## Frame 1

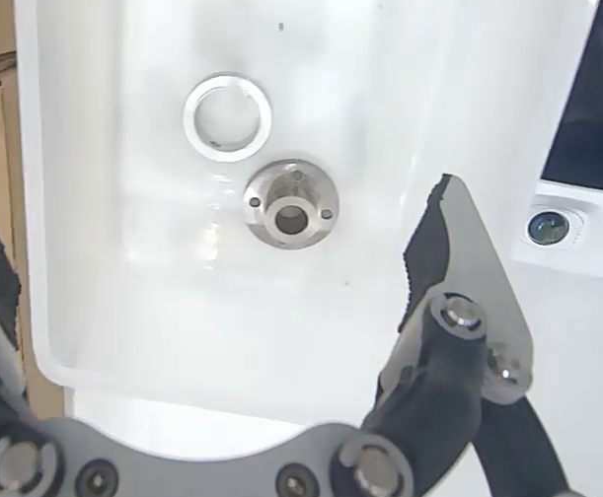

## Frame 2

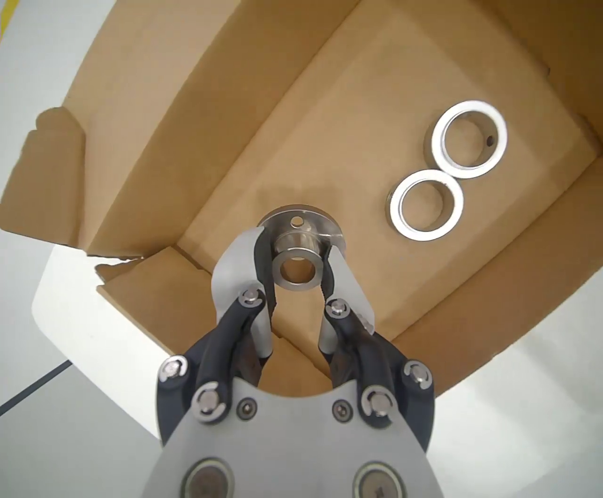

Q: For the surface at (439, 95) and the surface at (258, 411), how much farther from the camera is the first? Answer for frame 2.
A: It's 3.4 inches farther away.
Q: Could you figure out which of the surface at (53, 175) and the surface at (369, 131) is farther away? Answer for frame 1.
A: The surface at (369, 131).
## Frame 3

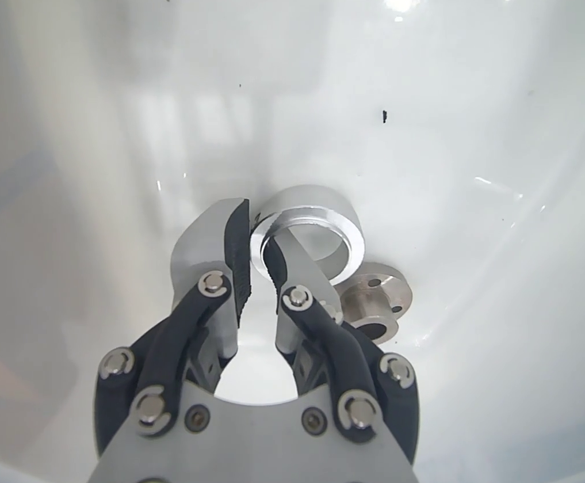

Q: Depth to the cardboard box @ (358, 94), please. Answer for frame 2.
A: That's 6.1 inches.
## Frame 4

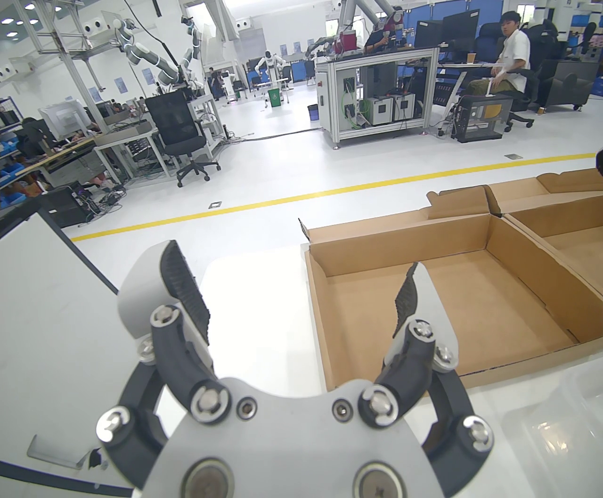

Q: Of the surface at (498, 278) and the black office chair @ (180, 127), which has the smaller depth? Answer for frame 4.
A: The surface at (498, 278) is nearer the lens.
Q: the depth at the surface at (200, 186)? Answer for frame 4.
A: Somewhere near 106.6 inches.
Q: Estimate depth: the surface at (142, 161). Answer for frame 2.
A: Close to 5.0 inches.
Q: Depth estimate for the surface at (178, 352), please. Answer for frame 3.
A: Maybe 2.7 inches.
